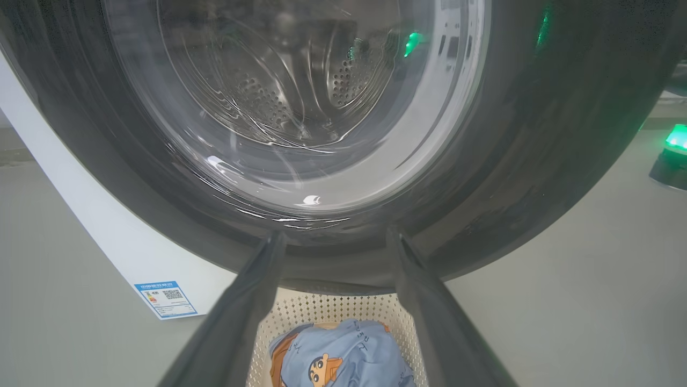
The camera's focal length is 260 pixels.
Question: How far into the scene is pixel (377, 359), counting from the camera?
Answer: 336 mm

Question: How far into the scene is pixel (523, 359), counting from the camera?
Answer: 435 mm

Question: How far into the scene is pixel (500, 284), counting from the camera?
Answer: 553 mm

Question: How far into the scene is pixel (64, 287), counting from the camera?
Answer: 523 mm

Question: How far into the scene is pixel (53, 209), counting from the camera?
Answer: 711 mm

